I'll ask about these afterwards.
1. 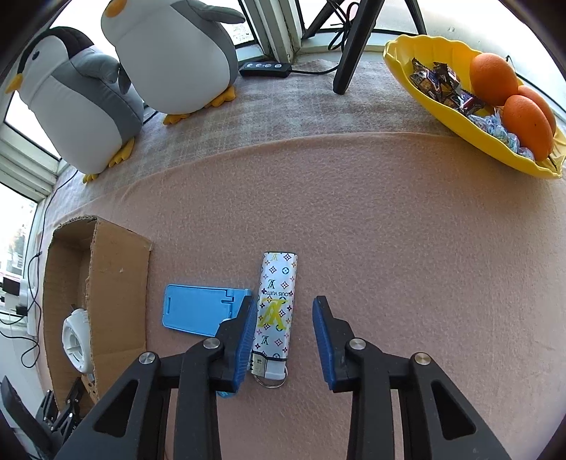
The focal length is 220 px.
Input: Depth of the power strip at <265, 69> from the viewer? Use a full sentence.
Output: Seen from the camera, the power strip at <265, 69> lies at a depth of 20.3 centimetres.
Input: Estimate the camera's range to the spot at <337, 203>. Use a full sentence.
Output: Relative to the camera, the spot at <337, 203> sits at a depth of 15.0 centimetres.
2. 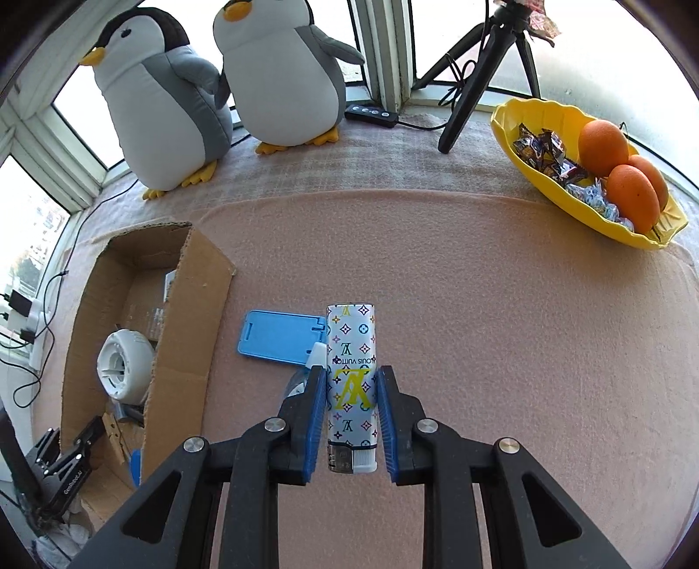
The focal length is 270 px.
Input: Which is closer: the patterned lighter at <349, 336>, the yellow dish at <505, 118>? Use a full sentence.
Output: The patterned lighter at <349, 336> and the yellow dish at <505, 118> differ in depth, and the closer of them is the patterned lighter.
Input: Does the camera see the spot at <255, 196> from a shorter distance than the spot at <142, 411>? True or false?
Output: false
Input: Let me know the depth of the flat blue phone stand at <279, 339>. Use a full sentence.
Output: From the look of it, the flat blue phone stand at <279, 339> is 18.6 centimetres from the camera.
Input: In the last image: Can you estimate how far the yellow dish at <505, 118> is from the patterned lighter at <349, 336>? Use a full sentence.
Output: In the real scene, the patterned lighter at <349, 336> and the yellow dish at <505, 118> are separated by 27.3 centimetres, point to point.
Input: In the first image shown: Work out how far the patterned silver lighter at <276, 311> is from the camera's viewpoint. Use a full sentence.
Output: Seen from the camera, the patterned silver lighter at <276, 311> lies at a depth of 12.8 centimetres.
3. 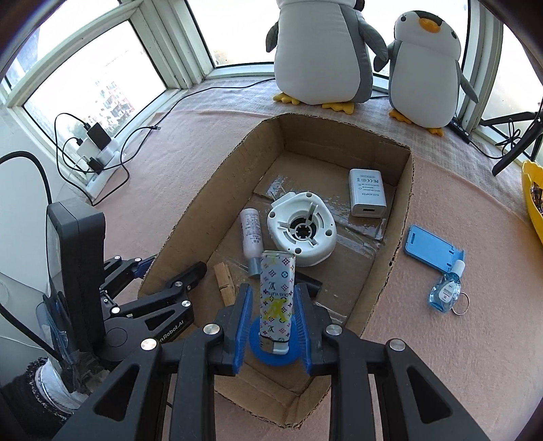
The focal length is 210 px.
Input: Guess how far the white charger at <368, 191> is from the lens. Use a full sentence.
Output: The distance between the lens and the white charger at <368, 191> is 18.6 centimetres.
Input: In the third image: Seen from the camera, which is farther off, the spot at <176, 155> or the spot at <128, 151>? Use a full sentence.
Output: Of the spot at <176, 155> and the spot at <128, 151>, the more distant from the viewpoint is the spot at <128, 151>.
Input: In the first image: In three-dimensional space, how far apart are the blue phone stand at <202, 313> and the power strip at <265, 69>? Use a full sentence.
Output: From the blue phone stand at <202, 313> to the power strip at <265, 69> it is 27.4 centimetres.
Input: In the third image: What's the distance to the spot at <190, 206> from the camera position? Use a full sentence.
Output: The scene depth at the spot at <190, 206> is 18.2 centimetres.
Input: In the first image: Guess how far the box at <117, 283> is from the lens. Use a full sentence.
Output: The camera's distance to the box at <117, 283> comes out to 12.9 centimetres.
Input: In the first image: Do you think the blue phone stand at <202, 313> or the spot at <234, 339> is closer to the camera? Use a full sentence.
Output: Between the blue phone stand at <202, 313> and the spot at <234, 339>, the one closer to the camera is the spot at <234, 339>.
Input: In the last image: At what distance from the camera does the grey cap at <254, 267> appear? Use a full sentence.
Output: Relative to the camera, the grey cap at <254, 267> sits at a depth of 19.1 centimetres.
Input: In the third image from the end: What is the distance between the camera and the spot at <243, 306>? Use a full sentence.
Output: The spot at <243, 306> lies at roughly 10.6 centimetres from the camera.
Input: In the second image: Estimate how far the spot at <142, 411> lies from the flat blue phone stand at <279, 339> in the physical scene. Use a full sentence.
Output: The Euclidean distance from the flat blue phone stand at <279, 339> to the spot at <142, 411> measures 14.9 centimetres.
